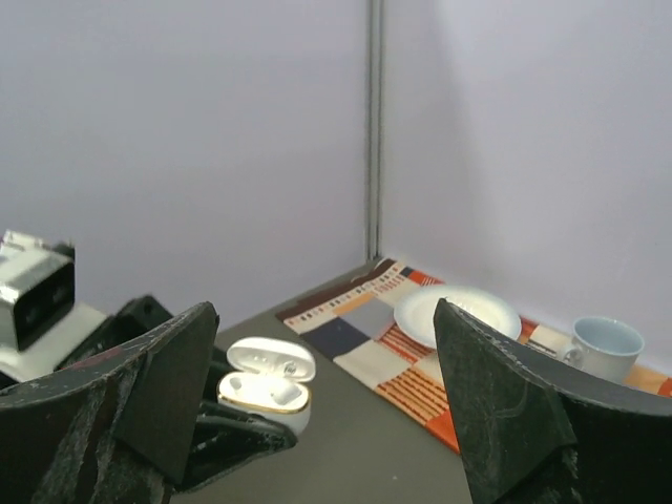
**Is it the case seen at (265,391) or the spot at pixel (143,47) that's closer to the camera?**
That would be the case seen at (265,391).

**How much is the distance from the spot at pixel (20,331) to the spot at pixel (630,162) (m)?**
The distance is about 0.720 m.

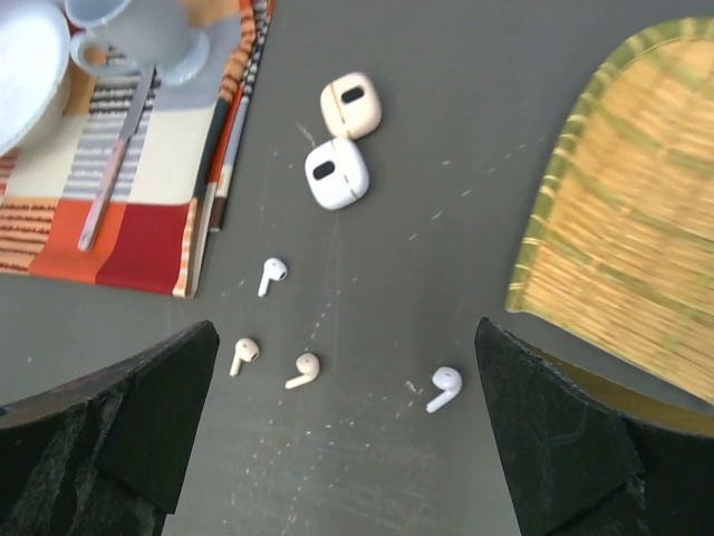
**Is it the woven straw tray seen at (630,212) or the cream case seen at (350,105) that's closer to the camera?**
That would be the woven straw tray.

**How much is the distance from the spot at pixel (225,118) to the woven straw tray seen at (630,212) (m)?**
The distance is about 0.327 m.

